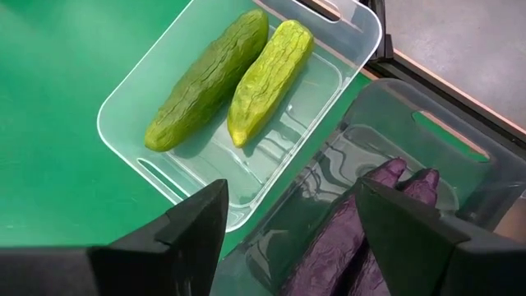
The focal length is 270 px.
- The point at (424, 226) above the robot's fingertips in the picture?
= no
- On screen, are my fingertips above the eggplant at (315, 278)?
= yes
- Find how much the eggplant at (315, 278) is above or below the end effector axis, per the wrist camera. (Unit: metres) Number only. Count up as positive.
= -0.103
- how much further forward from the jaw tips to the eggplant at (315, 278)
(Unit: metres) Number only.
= 0.052
